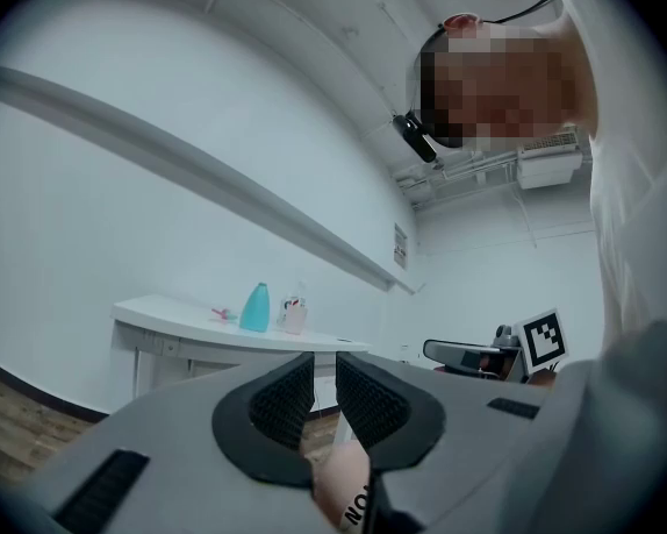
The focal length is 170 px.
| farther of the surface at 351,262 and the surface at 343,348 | surface at 351,262 |
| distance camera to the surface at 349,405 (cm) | 9.0 |
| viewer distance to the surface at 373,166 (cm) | 205.5 |
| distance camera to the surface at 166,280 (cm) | 65.4 |
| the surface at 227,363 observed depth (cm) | 35.6 |
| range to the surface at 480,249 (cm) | 217.7 |
